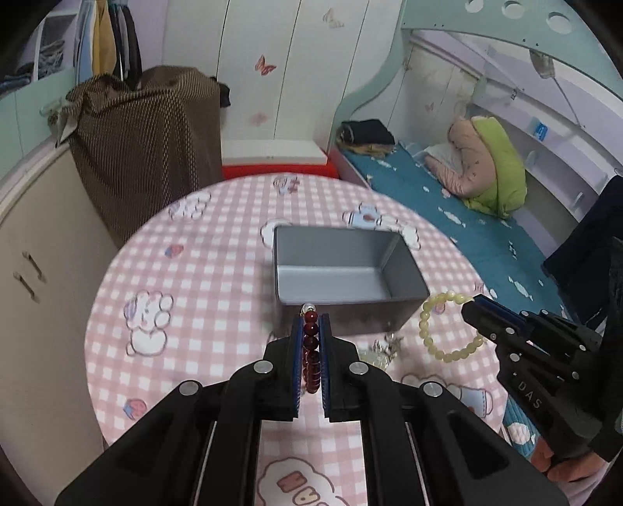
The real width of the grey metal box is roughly 4 inches.
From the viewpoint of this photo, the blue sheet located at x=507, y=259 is 36 inches away.
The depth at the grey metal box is 12 inches.
